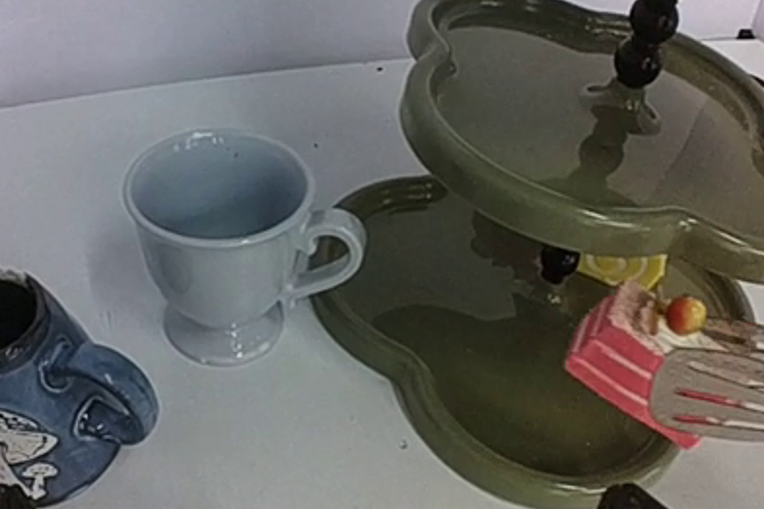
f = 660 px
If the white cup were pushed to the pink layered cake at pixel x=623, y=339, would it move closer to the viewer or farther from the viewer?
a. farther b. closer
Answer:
b
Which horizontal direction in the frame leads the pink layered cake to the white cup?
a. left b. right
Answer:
a
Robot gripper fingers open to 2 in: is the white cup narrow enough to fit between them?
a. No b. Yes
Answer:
a
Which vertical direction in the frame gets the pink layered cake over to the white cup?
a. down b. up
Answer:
b
